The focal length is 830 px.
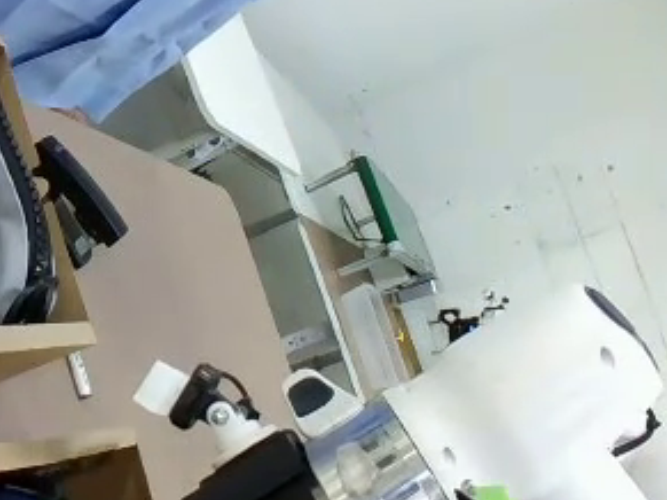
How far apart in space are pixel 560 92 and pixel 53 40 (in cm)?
313.9

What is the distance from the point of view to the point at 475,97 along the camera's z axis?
3652mm

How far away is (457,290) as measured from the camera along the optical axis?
3522mm

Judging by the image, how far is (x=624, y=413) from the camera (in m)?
0.400

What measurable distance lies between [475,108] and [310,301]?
160.3cm

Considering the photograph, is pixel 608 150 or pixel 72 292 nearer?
pixel 72 292

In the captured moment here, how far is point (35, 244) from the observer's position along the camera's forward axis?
0.496m

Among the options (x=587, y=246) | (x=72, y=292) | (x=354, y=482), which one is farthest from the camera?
(x=587, y=246)

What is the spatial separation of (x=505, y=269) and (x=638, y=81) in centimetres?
104.0

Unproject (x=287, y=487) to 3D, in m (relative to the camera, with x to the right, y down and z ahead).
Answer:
(-0.020, 0.114, 0.390)

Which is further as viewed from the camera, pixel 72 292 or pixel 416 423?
pixel 72 292

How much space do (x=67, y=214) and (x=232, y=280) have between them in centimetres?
41.4

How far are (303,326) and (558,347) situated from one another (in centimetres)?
203.4

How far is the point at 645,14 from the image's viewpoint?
3.546 metres

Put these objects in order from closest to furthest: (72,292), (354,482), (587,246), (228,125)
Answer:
(354,482), (72,292), (228,125), (587,246)

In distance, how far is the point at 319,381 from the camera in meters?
0.457

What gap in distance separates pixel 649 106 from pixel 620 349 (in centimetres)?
339.2

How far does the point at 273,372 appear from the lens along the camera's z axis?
115.2 centimetres

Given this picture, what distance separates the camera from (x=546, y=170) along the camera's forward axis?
3518mm

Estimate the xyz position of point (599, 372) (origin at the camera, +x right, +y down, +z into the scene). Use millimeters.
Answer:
(132, 57, 392)

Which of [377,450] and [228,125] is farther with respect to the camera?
[228,125]

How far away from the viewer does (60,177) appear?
27.96 inches

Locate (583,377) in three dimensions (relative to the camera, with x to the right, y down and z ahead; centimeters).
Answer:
(12.3, 6.0, 39.2)
